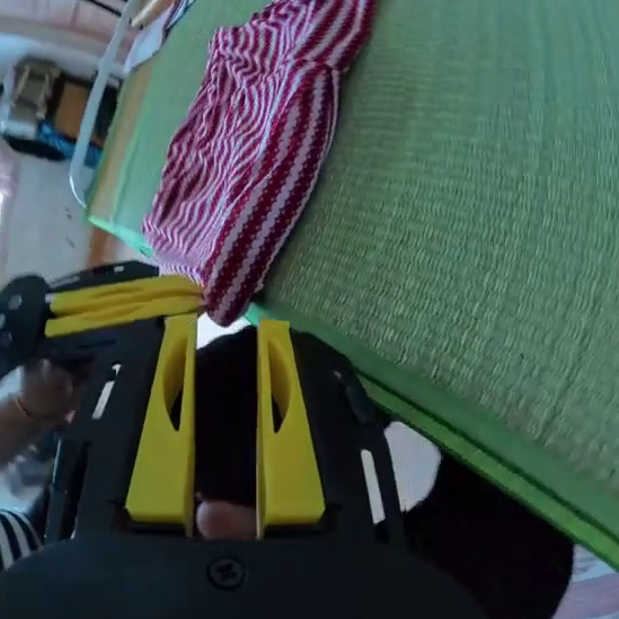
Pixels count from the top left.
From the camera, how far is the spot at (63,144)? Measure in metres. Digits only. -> 2.076
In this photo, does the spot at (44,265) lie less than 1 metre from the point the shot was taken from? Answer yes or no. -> no
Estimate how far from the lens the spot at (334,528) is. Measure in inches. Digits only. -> 2.3
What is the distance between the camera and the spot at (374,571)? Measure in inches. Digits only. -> 1.8
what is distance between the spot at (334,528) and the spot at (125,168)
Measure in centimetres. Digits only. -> 91.9
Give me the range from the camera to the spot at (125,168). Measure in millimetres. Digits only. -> 708
